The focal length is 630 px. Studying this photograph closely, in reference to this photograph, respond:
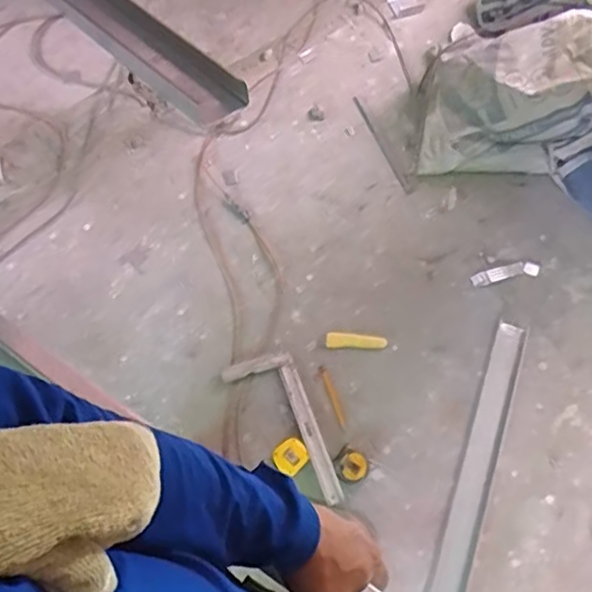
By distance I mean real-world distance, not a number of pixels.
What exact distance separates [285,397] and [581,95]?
2.999 ft

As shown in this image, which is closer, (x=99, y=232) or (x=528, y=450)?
(x=528, y=450)

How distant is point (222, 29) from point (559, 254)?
3.436ft

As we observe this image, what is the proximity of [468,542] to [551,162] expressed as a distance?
0.91 metres

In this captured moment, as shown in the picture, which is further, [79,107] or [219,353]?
[79,107]

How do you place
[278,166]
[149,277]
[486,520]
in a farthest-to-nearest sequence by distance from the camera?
[278,166] > [149,277] > [486,520]

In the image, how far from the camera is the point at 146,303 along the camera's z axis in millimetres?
1404

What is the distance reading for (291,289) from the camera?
4.720ft

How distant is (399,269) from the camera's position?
1477 mm

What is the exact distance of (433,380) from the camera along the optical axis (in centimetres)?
136.5

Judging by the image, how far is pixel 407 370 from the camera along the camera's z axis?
4.523 ft

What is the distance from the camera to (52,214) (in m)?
1.46

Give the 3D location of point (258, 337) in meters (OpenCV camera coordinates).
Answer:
(-0.081, 0.090, 1.386)

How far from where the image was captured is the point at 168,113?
5.251ft

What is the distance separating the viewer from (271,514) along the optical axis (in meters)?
0.47

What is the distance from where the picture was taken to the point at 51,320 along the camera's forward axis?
54.97 inches

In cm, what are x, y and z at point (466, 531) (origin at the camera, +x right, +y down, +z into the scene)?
(33.0, 45.6, 123.0)

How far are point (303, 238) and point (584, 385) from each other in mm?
702

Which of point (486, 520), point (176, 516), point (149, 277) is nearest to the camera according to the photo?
point (176, 516)

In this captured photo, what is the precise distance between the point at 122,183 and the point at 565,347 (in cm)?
108.1

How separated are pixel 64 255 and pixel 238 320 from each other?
0.42 metres

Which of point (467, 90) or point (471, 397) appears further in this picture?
point (467, 90)

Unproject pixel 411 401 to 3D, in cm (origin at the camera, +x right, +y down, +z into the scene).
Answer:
(24.6, 22.4, 135.1)
